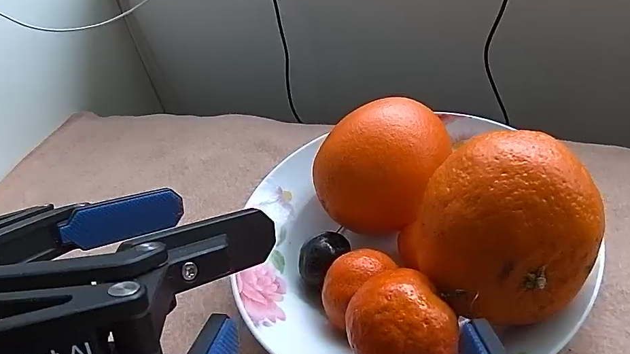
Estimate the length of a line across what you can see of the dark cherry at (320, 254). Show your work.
Actual span ≈ 2.8 cm
Opposite edges: (302, 280), (337, 232)
Span in the image = sqrt((337 - 302)^2 + (280 - 232)^2) = 59 px
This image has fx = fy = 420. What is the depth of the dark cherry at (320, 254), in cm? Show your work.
Distance = focal length * actual span / span in the image = 420 * 2.8 / 59 = 19.9 cm
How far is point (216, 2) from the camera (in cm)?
42.6
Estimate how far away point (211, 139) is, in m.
0.34
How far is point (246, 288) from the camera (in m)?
0.18
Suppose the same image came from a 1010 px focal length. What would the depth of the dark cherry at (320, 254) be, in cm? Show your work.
Distance = focal length * actual span / span in the image = 1010 * 2.8 / 59 = 47.9 cm
